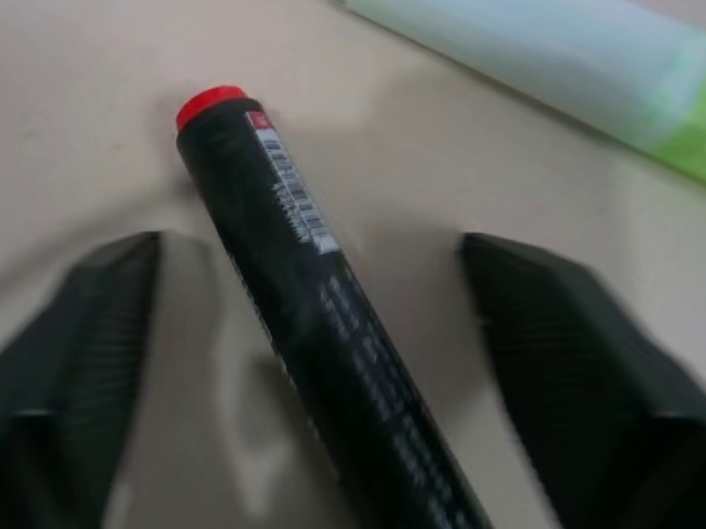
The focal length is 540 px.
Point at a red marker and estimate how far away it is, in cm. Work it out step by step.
Pixel: (307, 329)
Edges: (277, 354), (369, 303)
Size in the image = √((369 - 277)² + (354 - 303)²) = 105 px
Real size ≈ 1.7 cm
Distance = focal length × real size / size in the image = 540 × 1.7 / 105 = 8.7 cm
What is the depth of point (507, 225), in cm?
10.5
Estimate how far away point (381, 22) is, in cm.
12.2
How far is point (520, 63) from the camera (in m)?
0.110
